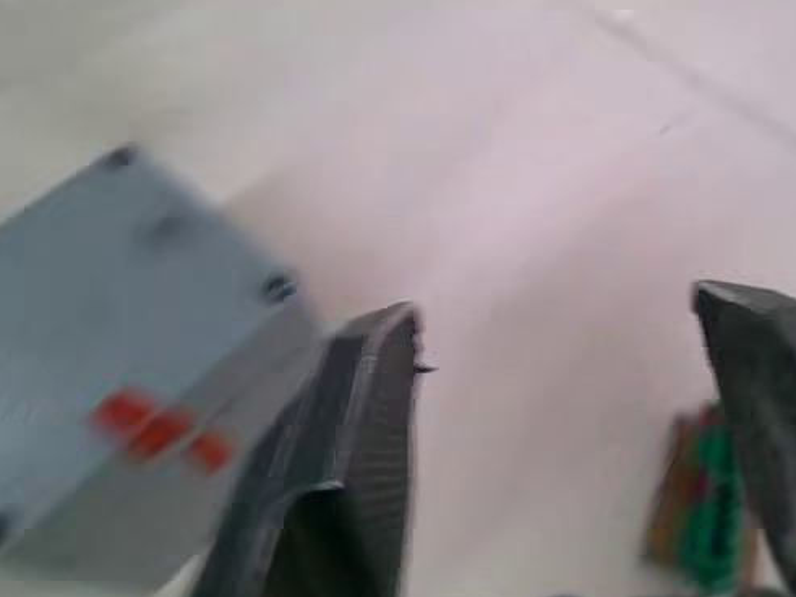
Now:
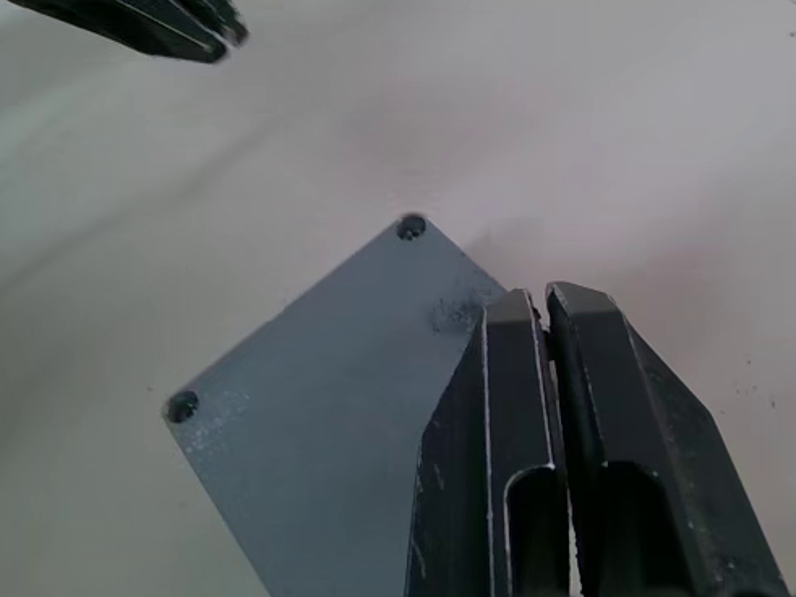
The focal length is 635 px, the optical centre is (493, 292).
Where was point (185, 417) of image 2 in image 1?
out of view
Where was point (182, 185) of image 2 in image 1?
out of view
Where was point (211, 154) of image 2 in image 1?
out of view
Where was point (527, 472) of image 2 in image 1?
on the gripper
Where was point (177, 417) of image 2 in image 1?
out of view
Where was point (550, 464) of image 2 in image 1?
on the gripper
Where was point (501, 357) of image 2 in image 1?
on the gripper
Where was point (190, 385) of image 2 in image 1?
out of view
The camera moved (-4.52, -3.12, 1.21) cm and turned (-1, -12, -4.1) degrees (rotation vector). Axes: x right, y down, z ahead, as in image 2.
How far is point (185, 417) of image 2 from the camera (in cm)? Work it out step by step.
Same point in image 1: out of view, so can't triangulate
Depth ≈ 12.9 cm
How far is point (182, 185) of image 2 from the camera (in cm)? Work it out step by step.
Same point in image 1: out of view, so can't triangulate
Depth ≈ 24.1 cm
